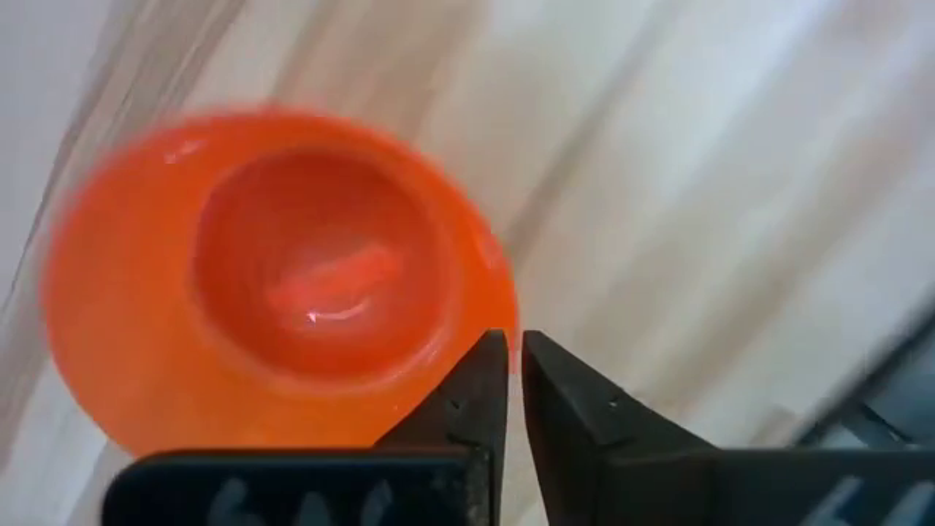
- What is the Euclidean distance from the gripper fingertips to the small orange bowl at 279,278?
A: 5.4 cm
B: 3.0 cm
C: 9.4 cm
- C
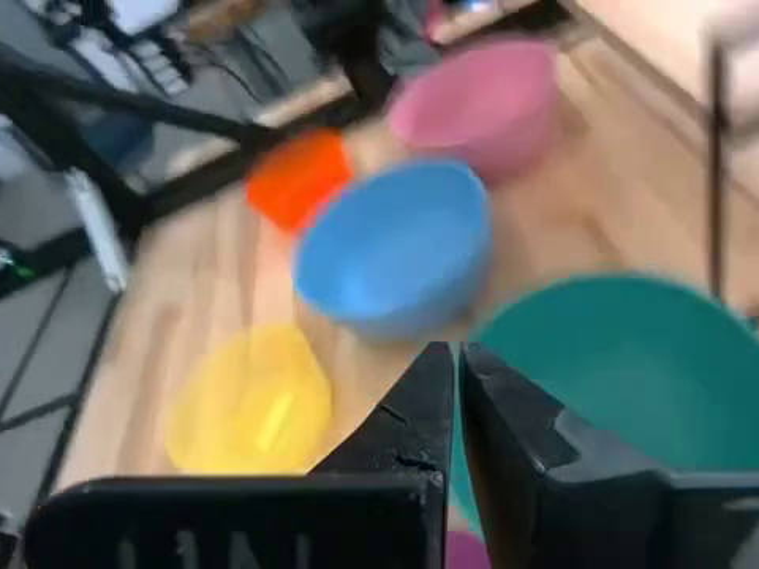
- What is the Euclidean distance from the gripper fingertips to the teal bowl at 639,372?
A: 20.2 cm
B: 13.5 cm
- A
